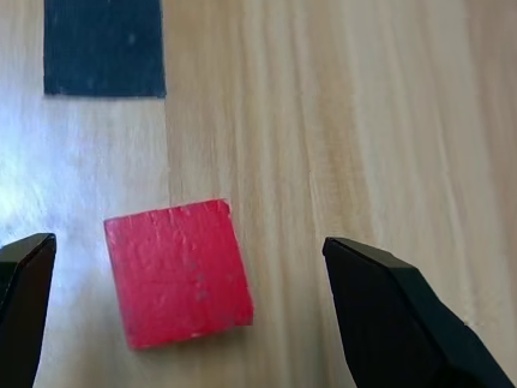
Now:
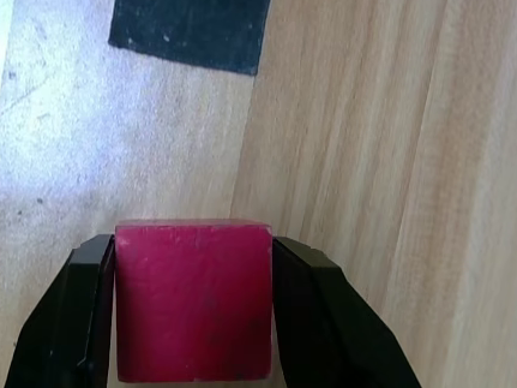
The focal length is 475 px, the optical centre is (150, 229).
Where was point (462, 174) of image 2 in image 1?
[345, 140]
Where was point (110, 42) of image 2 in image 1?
[46, 93]
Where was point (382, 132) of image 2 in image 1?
[274, 121]
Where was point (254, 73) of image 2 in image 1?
[164, 96]
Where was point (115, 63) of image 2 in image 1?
[53, 108]
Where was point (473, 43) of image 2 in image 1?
[323, 45]
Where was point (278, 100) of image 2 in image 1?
[188, 112]
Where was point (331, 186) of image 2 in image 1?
[246, 169]
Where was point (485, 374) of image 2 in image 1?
hidden
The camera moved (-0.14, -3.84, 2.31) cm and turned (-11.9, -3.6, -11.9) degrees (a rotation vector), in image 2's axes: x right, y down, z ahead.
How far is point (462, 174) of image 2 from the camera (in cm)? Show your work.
In image 1: (345, 140)
Lens distortion: small
Without the rotation = (345, 140) rotated by (11.9, 3.6, 11.9) degrees = (419, 79)
Disparity in y = 79 − 174 = -95 px
Pixels from centre = 79 − 229 = -150 px
Depth = (focal length × move down − pixels from centre × move ahead) ÷ disparity = (475 × (-3.84) − (-150) × 2.31) ÷ (-95) = (-1824 − (-346.5)) ÷ (-95) = -1477.5 ÷ (-95) = 15.6 cm
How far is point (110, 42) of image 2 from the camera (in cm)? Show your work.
In image 1: (46, 93)
Lens distortion: small
Without the rotation = (46, 93) rotated by (11.9, 3.6, 11.9) degrees = (112, -37)
Disparity in y = -37 − 42 = -79 px
Pixels from centre = -37 − 229 = -266 px
Depth = (focal length × move down − pixels from centre × move ahead) ÷ disparity = (475 × (-3.84) − (-266) × 2.31) ÷ (-79) = (-1824 − (-614.46)) ÷ (-79) = -1209.54 ÷ (-79) = 15.3 cm
